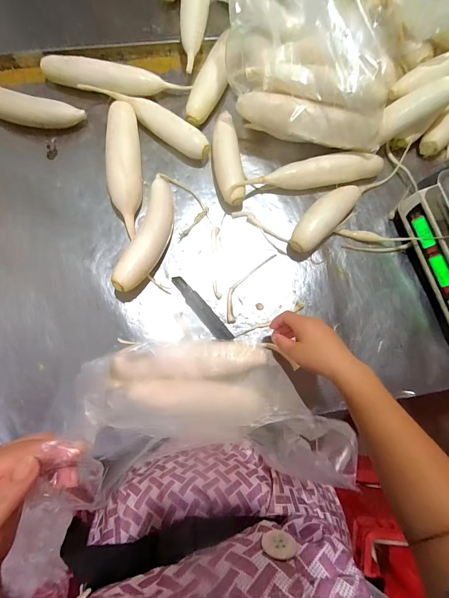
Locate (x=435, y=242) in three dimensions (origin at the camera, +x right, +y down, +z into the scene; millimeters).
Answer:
(396, -107, 550)

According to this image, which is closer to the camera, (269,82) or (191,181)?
(269,82)

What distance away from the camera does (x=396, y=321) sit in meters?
0.588

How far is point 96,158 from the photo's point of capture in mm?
594

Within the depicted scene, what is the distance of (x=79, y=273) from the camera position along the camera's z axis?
0.565 meters

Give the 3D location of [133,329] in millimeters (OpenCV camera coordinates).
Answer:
(-170, 57, 551)

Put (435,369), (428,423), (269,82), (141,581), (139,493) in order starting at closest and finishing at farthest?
(141,581) < (139,493) < (269,82) < (435,369) < (428,423)

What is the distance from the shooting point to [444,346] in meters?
0.584

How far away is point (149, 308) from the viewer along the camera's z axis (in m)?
0.565

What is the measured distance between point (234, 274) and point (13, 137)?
1.727 ft

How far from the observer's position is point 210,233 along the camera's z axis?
0.595 metres

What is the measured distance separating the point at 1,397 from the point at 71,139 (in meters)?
0.517

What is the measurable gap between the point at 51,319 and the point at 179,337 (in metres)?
0.239

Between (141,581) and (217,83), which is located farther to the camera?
(217,83)

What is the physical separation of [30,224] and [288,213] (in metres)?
0.512

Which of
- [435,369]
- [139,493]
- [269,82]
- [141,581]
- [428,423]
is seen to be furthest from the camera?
[428,423]

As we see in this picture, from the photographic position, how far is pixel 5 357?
20.79 inches

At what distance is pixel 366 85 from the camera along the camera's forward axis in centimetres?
49.2

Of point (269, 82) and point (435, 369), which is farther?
point (435, 369)

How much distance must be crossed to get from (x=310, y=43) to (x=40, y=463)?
26.27 inches

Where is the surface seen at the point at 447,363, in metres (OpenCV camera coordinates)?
(0.437, 0.127, 0.574)

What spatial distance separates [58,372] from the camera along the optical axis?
0.527 metres

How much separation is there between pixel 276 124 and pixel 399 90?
0.260m
